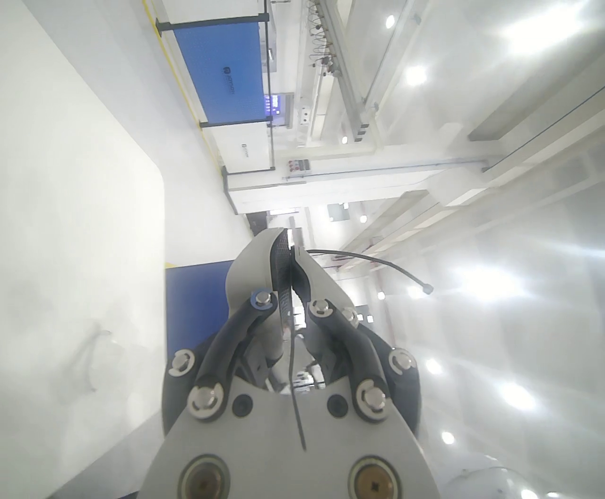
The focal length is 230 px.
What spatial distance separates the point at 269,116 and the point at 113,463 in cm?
404.2

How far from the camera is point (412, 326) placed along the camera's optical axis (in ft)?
16.757

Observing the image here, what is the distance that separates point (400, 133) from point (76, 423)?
5.978 metres

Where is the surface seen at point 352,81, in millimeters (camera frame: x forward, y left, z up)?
(4271, -1135, 3267)

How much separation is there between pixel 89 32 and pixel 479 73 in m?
4.753

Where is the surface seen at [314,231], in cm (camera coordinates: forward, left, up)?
(711.2, -64.7, 55.7)

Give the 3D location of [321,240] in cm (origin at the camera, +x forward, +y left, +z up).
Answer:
(723.6, -88.4, 28.0)

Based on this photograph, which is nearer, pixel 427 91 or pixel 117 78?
pixel 117 78

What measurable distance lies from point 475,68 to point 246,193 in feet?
14.333

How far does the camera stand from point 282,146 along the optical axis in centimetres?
496.1

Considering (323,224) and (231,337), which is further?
(323,224)

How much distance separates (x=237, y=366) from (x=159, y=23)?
3.477 meters

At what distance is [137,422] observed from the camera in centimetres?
39.5

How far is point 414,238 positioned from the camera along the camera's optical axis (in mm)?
5334

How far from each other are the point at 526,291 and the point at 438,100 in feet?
11.459

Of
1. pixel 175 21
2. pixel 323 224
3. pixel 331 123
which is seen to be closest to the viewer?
pixel 175 21

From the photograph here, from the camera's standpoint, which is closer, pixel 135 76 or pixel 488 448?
pixel 135 76

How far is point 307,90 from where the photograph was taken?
4.703 meters

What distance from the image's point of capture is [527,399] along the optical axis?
9.451 feet

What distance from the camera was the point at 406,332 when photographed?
17.406 ft

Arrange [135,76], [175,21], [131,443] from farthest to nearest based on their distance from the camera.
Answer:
[175,21] → [135,76] → [131,443]

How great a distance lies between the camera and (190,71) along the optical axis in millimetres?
2714

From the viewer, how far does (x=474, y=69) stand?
10.461 ft
